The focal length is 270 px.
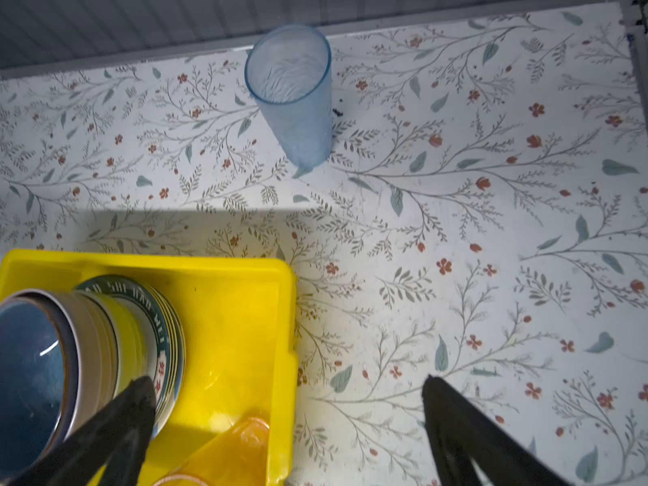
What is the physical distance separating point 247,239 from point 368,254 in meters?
0.160

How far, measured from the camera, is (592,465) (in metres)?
0.284

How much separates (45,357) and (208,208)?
234 millimetres

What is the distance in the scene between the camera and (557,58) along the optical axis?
369mm

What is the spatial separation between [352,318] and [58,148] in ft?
1.881

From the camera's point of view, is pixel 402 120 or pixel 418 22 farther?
pixel 418 22

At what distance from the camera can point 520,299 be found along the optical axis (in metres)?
0.318

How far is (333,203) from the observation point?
361mm

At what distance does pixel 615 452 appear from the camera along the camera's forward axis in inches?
11.23

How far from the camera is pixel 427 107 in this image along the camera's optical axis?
1.226 ft

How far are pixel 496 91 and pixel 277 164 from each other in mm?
292

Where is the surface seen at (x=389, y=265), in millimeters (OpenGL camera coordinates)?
(76, -25, -338)

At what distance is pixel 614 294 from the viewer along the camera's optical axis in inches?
12.25

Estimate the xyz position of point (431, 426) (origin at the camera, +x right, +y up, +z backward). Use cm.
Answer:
(3.6, -5.8, -9.9)

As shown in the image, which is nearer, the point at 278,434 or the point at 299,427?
the point at 278,434

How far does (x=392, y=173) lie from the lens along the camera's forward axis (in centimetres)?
36.1

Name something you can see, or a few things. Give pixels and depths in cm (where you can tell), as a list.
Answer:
- translucent blue tumbler [295,96]
- translucent orange tumbler [227,455]
- blue bowl [12,379]: 23.7 cm

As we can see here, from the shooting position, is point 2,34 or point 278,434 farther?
point 2,34
